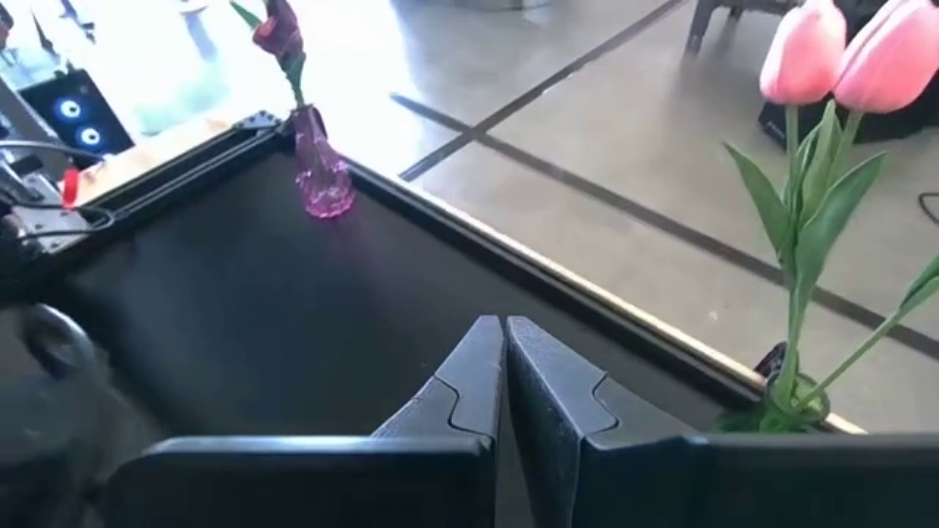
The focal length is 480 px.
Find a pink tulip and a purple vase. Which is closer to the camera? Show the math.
Pink tulip: pixel (891, 56), depth ≈ 19.5 cm
Purple vase: pixel (324, 182), depth ≈ 58.5 cm
Depths: 19.5 < 58.5
Closer: pink tulip
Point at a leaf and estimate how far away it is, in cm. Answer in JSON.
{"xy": [773, 217], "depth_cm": 26.9}
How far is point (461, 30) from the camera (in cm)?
291.7
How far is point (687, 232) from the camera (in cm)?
170.4
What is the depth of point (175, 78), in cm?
265.2
